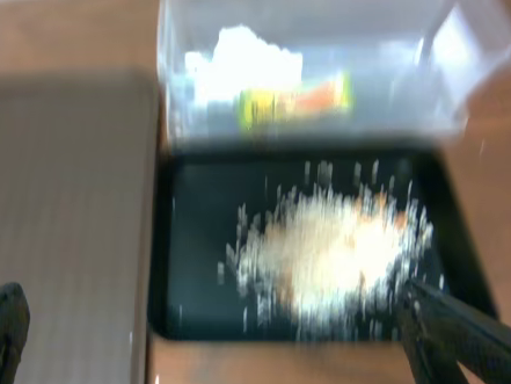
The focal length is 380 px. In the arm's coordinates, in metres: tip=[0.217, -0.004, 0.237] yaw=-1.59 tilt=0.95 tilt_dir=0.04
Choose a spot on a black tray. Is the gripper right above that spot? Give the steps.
Black tray: pixel (206, 182)
Going straight down, the gripper lands at: (228, 370)
Gap right in the picture ≈ -0.019 m
Gap up in the picture ≈ 0.175 m
Picture right, in the arm's axes = (cos(yaw), sin(yaw)) = (cos(-1.59), sin(-1.59)) = (-0.019, -1.000)
Picture up, in the arm's axes = (-sin(yaw), cos(yaw)) = (1.000, -0.019)
Move = gap right × picture right + gap up × picture up = -0.019 × (-0.019, -1.000) + 0.175 × (1.000, -0.019) = (0.175, 0.016) m
Goal = tip + move = (0.217, -0.004) + (0.175, 0.016) = (0.392, 0.012) m
Length of the move = √(0.175² + 0.016²) = 0.176 m
Lined up (within 0.02 m)? 0.176 ≥ 0.02, so no
